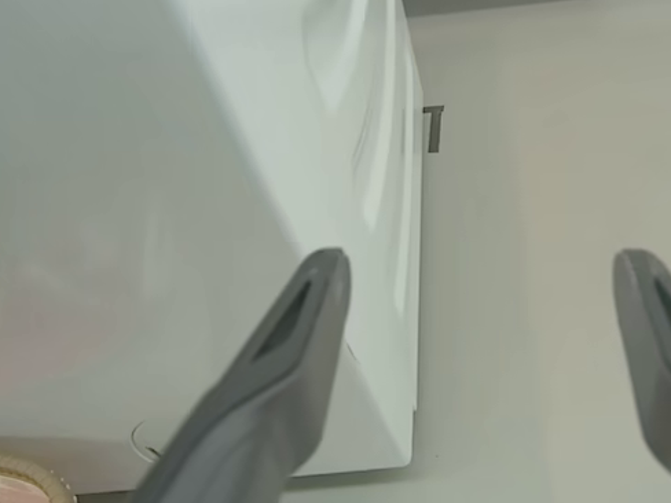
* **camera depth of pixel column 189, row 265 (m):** 0.314
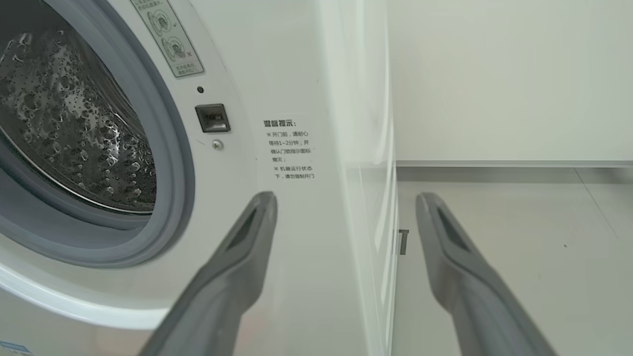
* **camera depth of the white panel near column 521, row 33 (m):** 0.722
